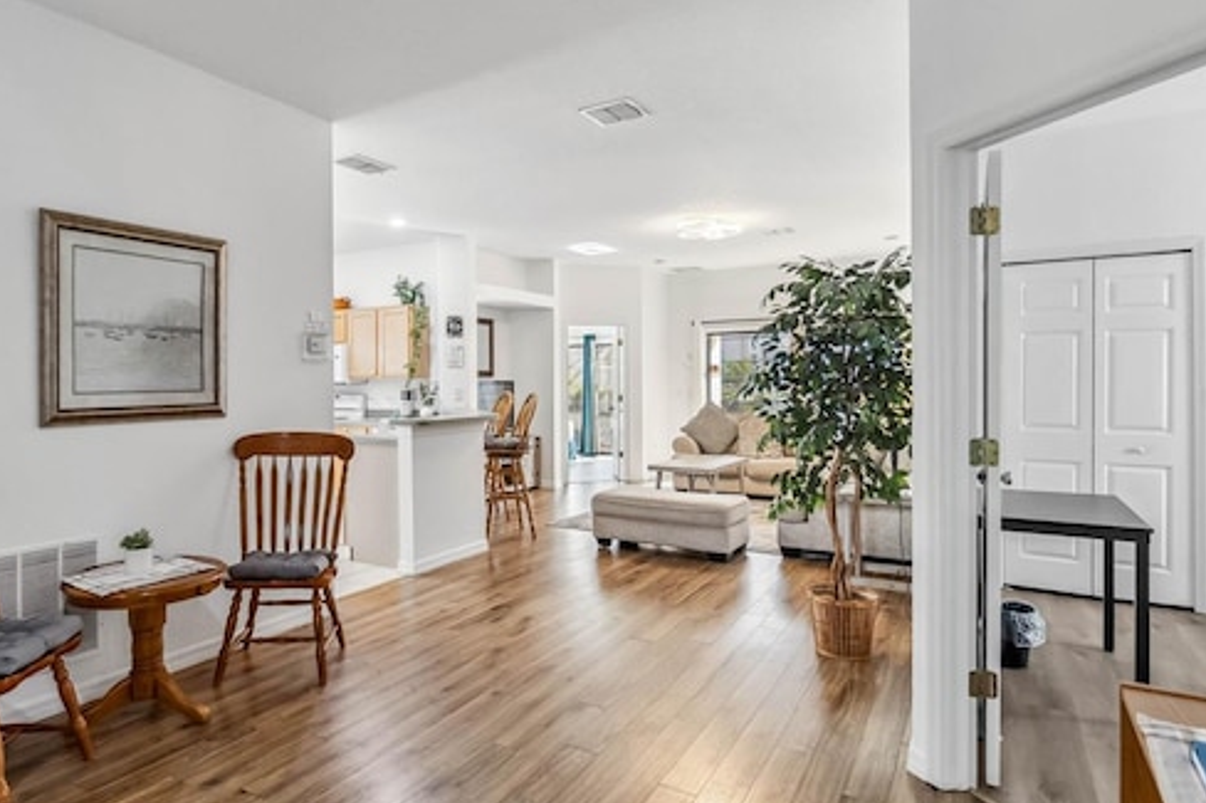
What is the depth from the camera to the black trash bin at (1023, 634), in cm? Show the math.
Opposite edges: (1021, 600), (1021, 668)
Real size across the line of sight ≈ 30.6 cm
Size in pixels = 668 − 600 = 68 px
Focal length ≈ 720 px
Depth = focal length × real size / size in pixels = 720 × 30.6 / 68 = 324.0 cm
